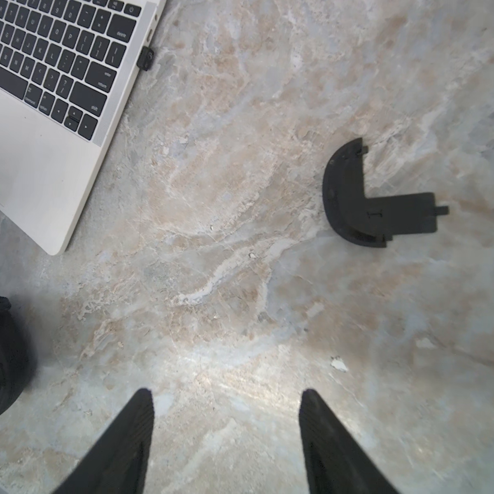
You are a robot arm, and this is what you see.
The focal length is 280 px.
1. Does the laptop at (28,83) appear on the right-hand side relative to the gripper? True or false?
false
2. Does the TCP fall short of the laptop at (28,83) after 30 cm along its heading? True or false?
false
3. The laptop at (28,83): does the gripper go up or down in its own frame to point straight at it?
up
